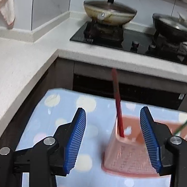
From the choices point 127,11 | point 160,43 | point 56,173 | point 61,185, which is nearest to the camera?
point 56,173

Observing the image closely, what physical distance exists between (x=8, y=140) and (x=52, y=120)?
149 millimetres

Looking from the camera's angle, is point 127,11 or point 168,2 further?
point 168,2

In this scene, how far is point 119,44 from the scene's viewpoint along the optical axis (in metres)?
0.789

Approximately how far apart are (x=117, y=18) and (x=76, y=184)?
2.446 feet

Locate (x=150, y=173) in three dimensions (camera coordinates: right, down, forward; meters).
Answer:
(0.125, 0.194, 0.320)

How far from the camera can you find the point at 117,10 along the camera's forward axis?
739mm

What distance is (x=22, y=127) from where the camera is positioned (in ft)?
1.420

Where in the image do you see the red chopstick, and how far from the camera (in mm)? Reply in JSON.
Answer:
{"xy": [117, 105], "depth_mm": 275}

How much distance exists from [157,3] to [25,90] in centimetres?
106.7

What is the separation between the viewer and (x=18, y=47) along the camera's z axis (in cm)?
61.6

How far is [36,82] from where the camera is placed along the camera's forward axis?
51.4 centimetres

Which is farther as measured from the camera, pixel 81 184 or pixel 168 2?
pixel 168 2

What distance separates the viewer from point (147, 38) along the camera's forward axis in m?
0.955

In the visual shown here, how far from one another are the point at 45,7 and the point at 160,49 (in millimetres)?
682

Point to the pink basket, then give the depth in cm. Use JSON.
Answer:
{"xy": [126, 159], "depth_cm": 28.5}

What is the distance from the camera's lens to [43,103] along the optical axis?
1.572ft

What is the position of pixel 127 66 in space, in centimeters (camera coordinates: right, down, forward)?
(14.7, -11.7, 66.8)

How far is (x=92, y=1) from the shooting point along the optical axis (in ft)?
2.622
